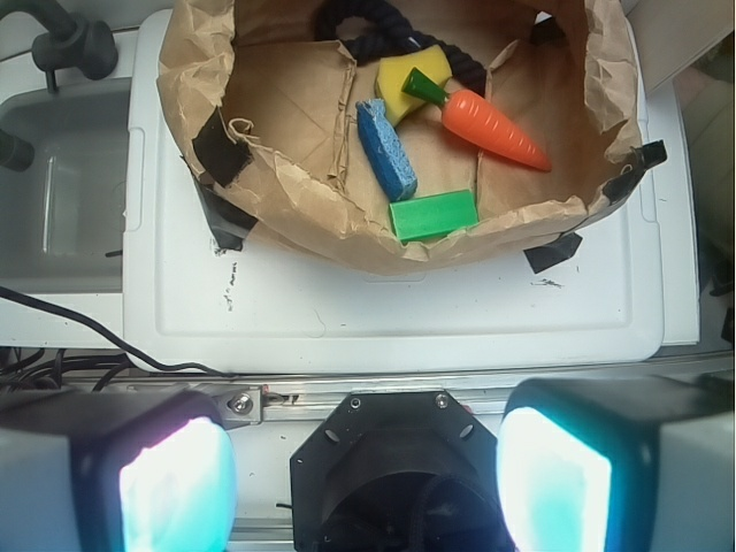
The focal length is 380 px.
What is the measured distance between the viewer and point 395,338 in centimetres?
27.4

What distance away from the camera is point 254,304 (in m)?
0.280

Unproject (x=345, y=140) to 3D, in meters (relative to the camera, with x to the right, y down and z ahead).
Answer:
(-0.003, -0.105, 0.280)

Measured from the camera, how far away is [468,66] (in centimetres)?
27.4

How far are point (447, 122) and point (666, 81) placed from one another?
17.7 centimetres

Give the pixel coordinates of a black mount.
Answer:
(398, 454)

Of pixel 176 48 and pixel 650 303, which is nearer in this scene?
pixel 176 48

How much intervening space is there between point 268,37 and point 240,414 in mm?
285

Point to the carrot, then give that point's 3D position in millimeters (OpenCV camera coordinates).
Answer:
[493, 130], at (99, -104, 257)

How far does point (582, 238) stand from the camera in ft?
0.900

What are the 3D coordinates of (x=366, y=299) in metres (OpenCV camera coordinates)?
(0.012, 0.013, 0.277)

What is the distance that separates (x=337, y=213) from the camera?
158 millimetres

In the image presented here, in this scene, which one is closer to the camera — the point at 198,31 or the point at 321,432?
the point at 198,31

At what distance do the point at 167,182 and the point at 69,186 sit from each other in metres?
0.107

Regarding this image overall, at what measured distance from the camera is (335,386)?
27.4 centimetres

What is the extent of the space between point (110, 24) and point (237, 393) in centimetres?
32.7

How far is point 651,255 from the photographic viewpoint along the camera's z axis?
0.272 metres

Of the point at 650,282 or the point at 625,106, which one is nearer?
the point at 625,106

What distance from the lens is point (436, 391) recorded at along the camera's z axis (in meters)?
0.258
